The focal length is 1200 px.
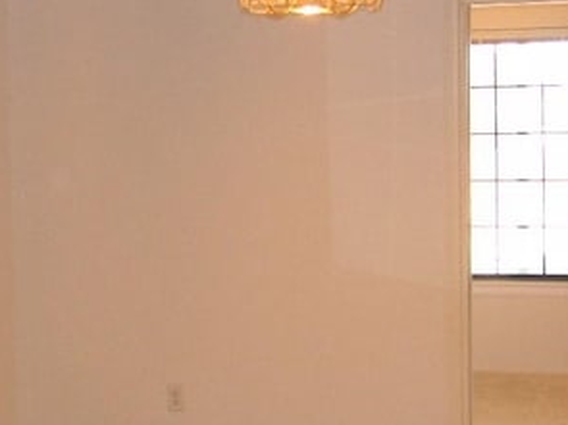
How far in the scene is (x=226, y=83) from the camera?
5.11 meters

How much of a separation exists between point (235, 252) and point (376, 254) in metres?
0.61

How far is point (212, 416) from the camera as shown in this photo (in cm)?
519

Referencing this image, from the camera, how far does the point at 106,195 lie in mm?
5249

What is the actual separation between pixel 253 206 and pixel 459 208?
87cm

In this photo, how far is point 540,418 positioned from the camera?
6270 mm

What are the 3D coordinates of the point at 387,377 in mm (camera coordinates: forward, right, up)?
(5000, 431, -687)

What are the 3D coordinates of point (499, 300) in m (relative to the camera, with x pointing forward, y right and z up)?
(7.40, 1.32, -0.54)

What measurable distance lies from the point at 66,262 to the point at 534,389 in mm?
3012

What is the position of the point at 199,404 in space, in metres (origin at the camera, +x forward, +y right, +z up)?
(5.20, -0.37, -0.83)

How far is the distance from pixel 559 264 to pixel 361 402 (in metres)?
2.82

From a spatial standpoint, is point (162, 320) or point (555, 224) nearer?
point (162, 320)

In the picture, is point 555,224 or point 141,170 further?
point 555,224

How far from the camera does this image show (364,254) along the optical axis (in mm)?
4999

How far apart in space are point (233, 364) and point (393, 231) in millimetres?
901

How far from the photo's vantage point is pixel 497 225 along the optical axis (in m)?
7.58

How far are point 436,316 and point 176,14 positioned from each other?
1687 millimetres

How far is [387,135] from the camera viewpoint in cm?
497

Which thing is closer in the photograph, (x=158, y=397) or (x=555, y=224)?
(x=158, y=397)

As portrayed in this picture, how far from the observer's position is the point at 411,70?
16.2 feet

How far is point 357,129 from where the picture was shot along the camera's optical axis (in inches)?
197
